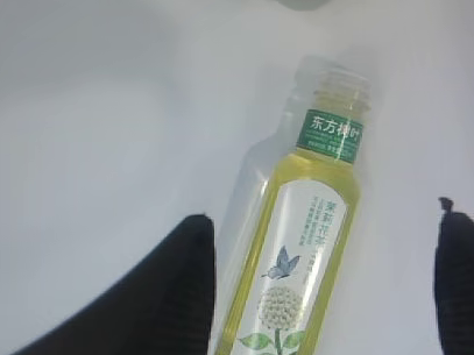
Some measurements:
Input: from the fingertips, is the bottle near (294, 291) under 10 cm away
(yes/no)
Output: No
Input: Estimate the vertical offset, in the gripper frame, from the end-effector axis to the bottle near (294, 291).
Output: Down by 15.7 cm
